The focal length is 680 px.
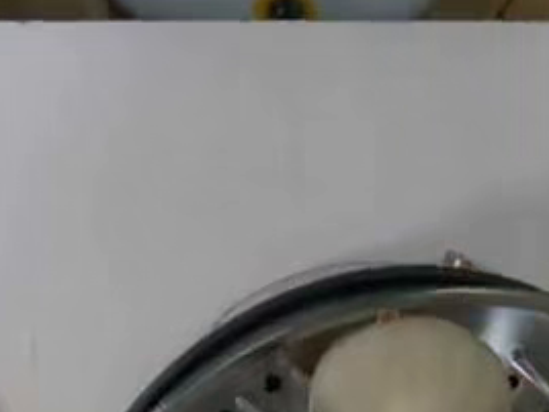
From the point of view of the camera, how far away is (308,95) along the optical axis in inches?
16.93

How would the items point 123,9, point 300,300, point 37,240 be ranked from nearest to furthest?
point 300,300
point 37,240
point 123,9

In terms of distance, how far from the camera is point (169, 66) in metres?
0.43

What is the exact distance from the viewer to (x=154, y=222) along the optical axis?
0.42m

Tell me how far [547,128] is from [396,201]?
0.376ft

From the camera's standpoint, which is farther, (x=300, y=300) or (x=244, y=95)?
(x=244, y=95)

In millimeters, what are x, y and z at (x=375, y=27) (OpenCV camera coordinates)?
(65, -111, 434)

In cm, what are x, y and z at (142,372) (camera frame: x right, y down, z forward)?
(-7.8, 10.1, 41.8)

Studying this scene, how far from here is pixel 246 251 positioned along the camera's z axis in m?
0.42

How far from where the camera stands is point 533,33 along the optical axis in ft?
1.44

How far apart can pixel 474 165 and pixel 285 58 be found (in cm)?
13.6

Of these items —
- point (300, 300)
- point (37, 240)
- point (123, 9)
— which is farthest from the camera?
point (123, 9)

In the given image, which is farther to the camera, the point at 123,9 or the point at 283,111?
the point at 123,9

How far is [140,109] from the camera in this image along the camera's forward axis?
425mm

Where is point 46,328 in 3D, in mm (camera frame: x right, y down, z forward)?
(-132, 73, 417)

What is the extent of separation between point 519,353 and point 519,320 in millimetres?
18

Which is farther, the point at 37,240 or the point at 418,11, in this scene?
the point at 418,11

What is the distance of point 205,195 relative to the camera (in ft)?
1.39

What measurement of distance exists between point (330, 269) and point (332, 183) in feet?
0.18

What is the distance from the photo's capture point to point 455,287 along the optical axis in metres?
0.23

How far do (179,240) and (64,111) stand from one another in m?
0.10

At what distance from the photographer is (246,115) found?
428 millimetres

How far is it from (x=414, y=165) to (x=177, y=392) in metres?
0.27
